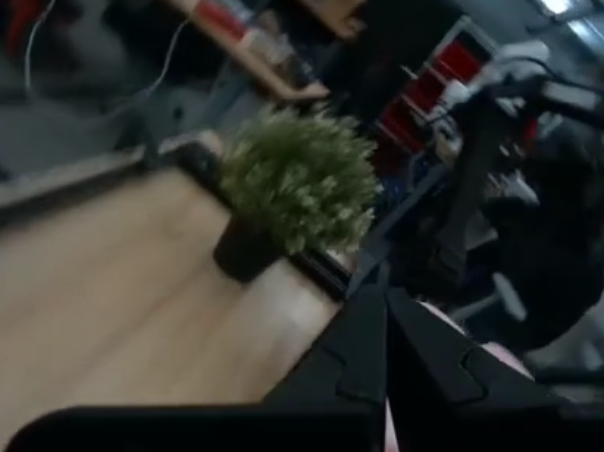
Prompt: Estimate the camera's range to point (x=313, y=53). (in m) Answer in a sentence.
Response: From the viewpoint of this photo, point (x=313, y=53) is 4.16 m away.

Prompt: Estimate, in the real 3D scene, the distance from point (x=313, y=53) to point (x=362, y=49). (in m) Answer in a sentence.
Response: distance from point (x=313, y=53) to point (x=362, y=49) is roughly 0.43 m

Prompt: How far would I have to move to get from point (x=362, y=209) to point (x=100, y=71) in a straight line? (in m) Answer in a sentence.
Response: In the real scene, point (x=362, y=209) and point (x=100, y=71) are separated by 2.53 m, point to point.

Prompt: In this image, is point (x=290, y=74) over 1 m away from the camera?
Response: Yes

Prompt: Could you tell me how far apart point (x=438, y=352) and point (x=290, y=74) really are? (in m) Answer in a sentence.
Response: The 3D distance between point (x=438, y=352) and point (x=290, y=74) comes to 1.97 m.

Prompt: Is point (x=362, y=209) or is point (x=438, y=352) the farther one from the camera? Answer in a sentence.
Response: Between point (x=362, y=209) and point (x=438, y=352), the object deeper in the scene is point (x=362, y=209).

Prompt: Can you see whether point (x=100, y=71) or point (x=362, y=49) is farther from the camera? Answer in a sentence.
Response: In terms of distance to the camera, between point (x=100, y=71) and point (x=362, y=49) the larger belongs to point (x=362, y=49).

Prompt: Point (x=451, y=66) — depth? (in m) Answer in a sentence.
Response: The camera depth at point (x=451, y=66) is 4.02 m.

